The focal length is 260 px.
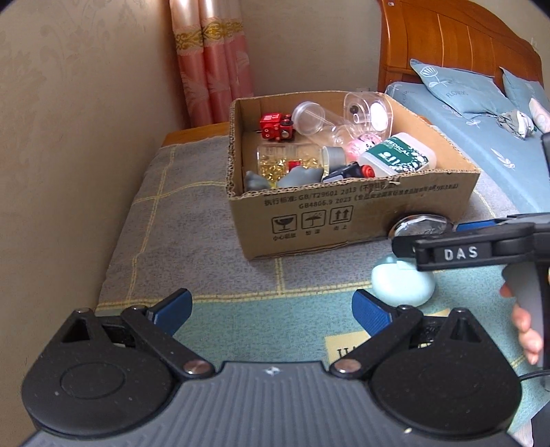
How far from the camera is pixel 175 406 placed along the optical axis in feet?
0.147

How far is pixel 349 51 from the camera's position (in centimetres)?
106.0

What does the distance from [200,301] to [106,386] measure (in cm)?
16.8

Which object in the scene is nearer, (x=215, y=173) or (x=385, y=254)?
(x=385, y=254)

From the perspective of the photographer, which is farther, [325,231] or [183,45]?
[183,45]

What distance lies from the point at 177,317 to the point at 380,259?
171 millimetres

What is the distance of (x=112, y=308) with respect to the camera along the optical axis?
0.677 feet

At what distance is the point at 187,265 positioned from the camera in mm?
235

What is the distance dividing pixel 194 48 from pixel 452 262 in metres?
0.645

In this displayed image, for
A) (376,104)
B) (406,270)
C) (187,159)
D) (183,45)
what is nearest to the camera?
(406,270)

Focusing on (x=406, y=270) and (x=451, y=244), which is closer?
(x=451, y=244)

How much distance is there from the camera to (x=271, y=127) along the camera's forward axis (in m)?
0.338

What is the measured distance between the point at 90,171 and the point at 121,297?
14.9cm

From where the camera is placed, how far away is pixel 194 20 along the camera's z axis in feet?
1.402

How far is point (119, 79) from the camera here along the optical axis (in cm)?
28.8

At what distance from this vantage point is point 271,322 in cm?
19.5

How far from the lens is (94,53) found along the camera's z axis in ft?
0.683

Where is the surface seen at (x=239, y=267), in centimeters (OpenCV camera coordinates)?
(-3.0, 3.3, 23.3)

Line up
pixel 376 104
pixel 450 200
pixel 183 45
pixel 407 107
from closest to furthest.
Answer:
pixel 450 200
pixel 376 104
pixel 183 45
pixel 407 107

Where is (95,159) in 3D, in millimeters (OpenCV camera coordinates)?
(-212, -86, 245)

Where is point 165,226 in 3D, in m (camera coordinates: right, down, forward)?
(-0.120, -0.006, 0.270)

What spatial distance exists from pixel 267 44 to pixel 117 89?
40.74 inches

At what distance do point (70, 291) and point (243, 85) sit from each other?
0.916 metres
